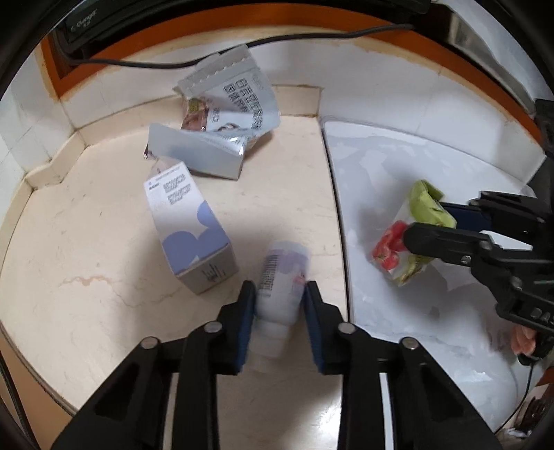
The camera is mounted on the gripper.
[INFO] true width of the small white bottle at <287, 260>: 2.2 centimetres
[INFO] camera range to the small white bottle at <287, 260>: 10.8 centimetres
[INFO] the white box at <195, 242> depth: 10.4 centimetres
